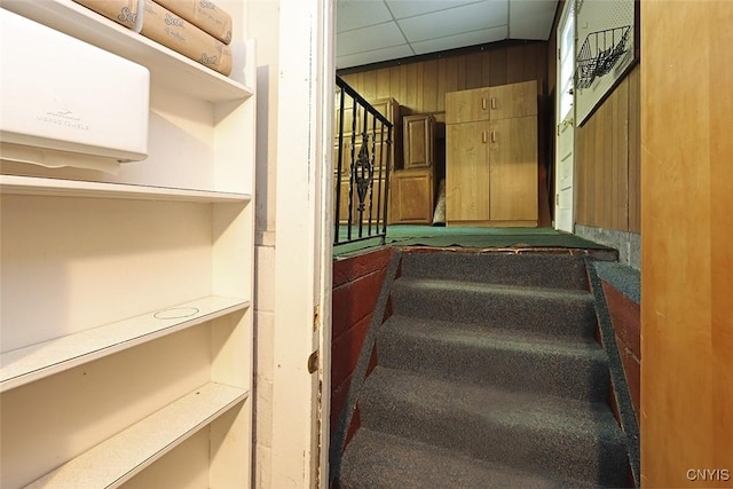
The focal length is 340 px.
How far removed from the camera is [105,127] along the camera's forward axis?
623 mm

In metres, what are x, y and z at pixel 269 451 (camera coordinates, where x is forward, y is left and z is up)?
(1.06, 0.30, -0.64)

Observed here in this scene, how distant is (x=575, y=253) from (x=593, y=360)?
65 centimetres

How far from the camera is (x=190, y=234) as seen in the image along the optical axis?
101cm

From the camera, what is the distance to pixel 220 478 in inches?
41.0

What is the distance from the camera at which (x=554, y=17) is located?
3756 millimetres

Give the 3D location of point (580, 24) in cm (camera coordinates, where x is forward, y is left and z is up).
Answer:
(262, -163, 168)

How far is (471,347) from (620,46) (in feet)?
5.23

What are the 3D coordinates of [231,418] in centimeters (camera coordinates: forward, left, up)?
(102, 40, -52)

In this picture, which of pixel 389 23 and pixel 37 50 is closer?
pixel 37 50

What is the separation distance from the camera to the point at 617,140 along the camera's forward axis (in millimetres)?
1735

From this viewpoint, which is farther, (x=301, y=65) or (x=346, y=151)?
(x=346, y=151)

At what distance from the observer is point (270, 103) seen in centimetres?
105

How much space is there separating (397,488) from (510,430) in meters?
0.43

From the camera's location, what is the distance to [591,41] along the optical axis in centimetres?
226

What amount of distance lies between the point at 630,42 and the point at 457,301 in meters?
1.38

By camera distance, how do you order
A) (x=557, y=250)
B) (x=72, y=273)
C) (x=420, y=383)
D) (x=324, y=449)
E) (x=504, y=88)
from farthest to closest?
1. (x=504, y=88)
2. (x=557, y=250)
3. (x=420, y=383)
4. (x=324, y=449)
5. (x=72, y=273)

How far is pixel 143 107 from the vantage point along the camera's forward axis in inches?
27.0

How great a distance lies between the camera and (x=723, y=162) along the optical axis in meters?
0.52

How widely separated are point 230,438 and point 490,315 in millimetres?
1249

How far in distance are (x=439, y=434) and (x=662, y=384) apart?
0.82 metres

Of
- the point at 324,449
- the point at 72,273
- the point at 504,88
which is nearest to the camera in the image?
the point at 72,273

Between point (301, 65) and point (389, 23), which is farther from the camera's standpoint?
point (389, 23)
